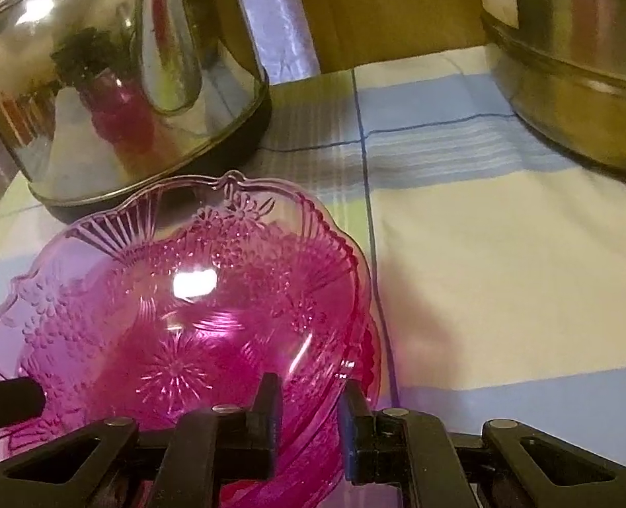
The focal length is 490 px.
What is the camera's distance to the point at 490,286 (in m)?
0.249

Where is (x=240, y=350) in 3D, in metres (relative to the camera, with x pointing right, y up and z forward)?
(-0.031, -0.041, 0.206)

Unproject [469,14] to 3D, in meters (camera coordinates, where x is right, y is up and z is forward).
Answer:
(0.151, 0.234, 0.425)

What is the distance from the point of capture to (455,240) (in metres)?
0.277

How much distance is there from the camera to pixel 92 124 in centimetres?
30.6

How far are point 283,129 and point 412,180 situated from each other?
0.468ft

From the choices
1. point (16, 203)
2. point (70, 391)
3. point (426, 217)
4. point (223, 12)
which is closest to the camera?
point (70, 391)

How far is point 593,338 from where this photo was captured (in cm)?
21.0

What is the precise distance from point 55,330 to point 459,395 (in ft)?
0.626

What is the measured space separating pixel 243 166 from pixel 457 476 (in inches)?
13.47

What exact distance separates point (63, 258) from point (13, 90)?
0.164 m

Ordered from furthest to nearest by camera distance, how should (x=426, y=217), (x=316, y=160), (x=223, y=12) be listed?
1. (x=316, y=160)
2. (x=223, y=12)
3. (x=426, y=217)

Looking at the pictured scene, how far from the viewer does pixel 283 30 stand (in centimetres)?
124.9

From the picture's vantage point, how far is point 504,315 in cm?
23.4

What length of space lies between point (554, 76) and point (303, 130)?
0.213 metres

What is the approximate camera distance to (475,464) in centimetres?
8.3

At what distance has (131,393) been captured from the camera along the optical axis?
8.03 inches

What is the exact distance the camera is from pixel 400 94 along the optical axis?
410mm

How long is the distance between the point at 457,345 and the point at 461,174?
134 millimetres

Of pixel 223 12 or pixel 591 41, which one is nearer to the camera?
pixel 591 41

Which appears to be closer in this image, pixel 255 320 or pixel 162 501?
pixel 162 501

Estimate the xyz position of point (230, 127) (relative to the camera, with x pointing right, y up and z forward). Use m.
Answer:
(-0.061, 0.094, 0.354)

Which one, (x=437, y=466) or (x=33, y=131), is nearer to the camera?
(x=437, y=466)
